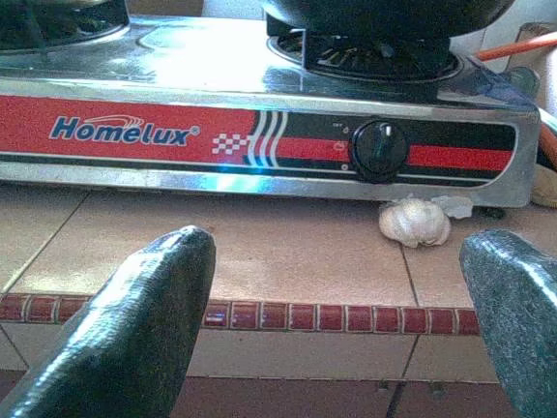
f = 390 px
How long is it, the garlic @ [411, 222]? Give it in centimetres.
5.6 centimetres
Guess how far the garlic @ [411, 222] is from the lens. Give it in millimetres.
304 millimetres
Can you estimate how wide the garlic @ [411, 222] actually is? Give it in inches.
1.5 inches
